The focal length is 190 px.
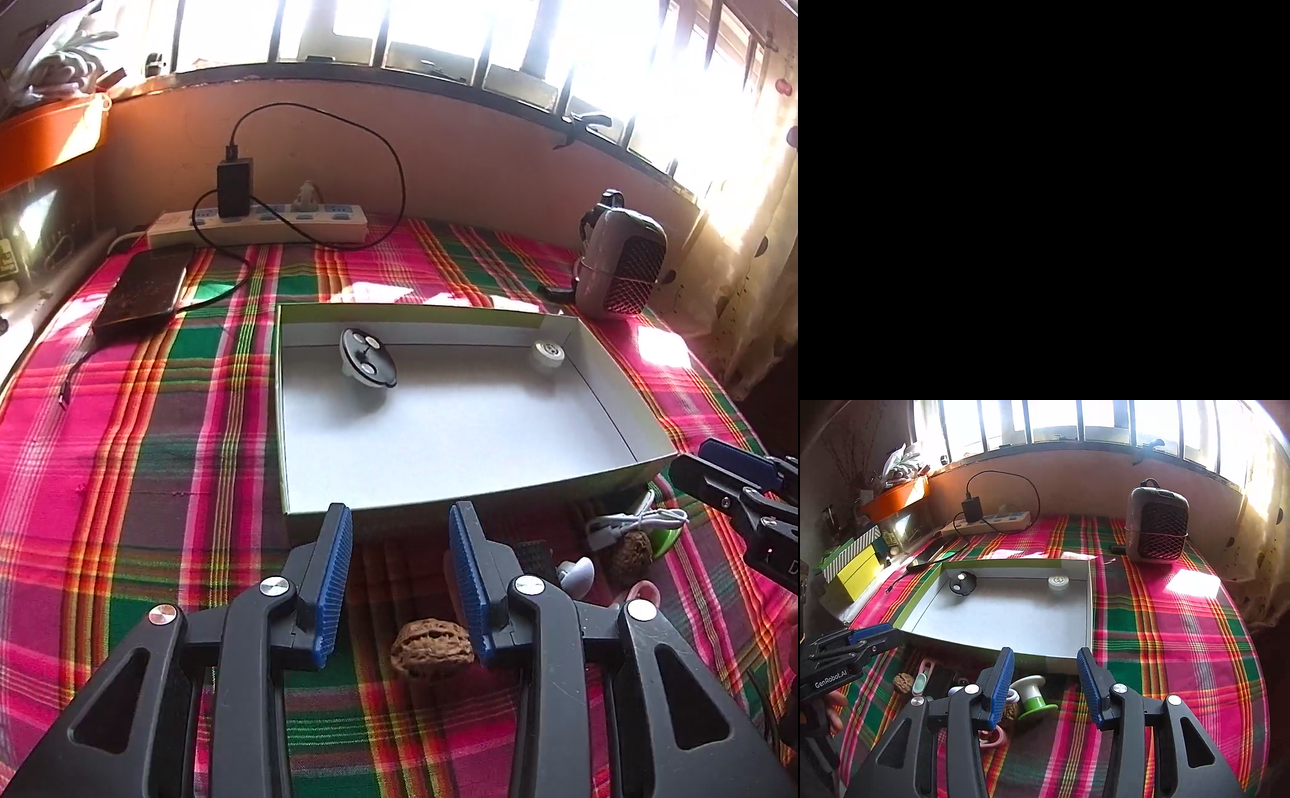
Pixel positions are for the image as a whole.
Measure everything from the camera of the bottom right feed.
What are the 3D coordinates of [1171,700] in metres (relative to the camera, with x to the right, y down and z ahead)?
(0.057, 0.043, 0.062)

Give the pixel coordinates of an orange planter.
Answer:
(897, 496)

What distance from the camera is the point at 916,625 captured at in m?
0.234

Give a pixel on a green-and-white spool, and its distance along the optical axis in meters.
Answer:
[1034, 697], 0.135 meters

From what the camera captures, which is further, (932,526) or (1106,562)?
(932,526)

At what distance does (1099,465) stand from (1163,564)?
1.009ft

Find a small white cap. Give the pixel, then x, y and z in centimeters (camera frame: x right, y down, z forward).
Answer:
(1059, 580), at (2.0, -3.2, 24.3)

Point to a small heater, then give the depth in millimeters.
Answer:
(1157, 529), 238 millimeters

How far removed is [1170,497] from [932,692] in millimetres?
399

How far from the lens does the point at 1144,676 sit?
0.528 ft

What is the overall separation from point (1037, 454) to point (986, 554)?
32.3 cm

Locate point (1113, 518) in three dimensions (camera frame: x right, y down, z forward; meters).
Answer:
(0.194, -0.238, 0.458)

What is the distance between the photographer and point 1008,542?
384mm

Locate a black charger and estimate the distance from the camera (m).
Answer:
(972, 510), 0.433 m

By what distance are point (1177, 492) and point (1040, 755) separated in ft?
2.023

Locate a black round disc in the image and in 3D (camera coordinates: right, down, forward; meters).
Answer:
(961, 582), at (-0.123, -0.035, 0.265)

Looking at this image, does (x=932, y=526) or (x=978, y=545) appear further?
(x=932, y=526)

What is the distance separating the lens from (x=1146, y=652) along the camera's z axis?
7.02 inches

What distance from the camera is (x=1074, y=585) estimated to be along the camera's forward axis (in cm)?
26.0

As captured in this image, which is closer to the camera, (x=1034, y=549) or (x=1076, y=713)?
(x=1076, y=713)

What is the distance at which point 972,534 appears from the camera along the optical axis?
45.5 centimetres

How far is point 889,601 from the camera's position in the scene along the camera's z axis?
0.949 ft

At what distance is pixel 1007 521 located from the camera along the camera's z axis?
1.381 feet
